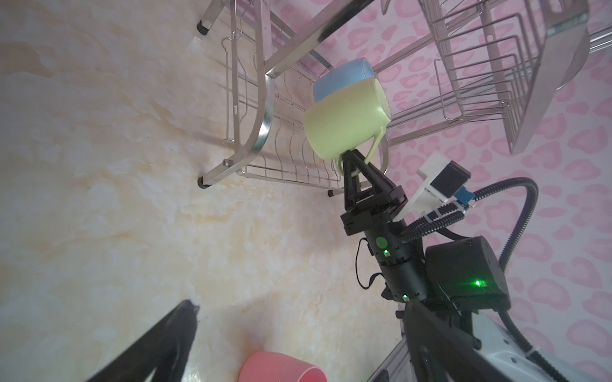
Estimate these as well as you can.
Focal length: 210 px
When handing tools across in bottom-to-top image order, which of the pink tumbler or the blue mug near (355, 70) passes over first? the pink tumbler
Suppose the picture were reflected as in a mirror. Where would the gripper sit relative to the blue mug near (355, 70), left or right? right
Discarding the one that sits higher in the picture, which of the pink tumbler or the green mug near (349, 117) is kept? the pink tumbler
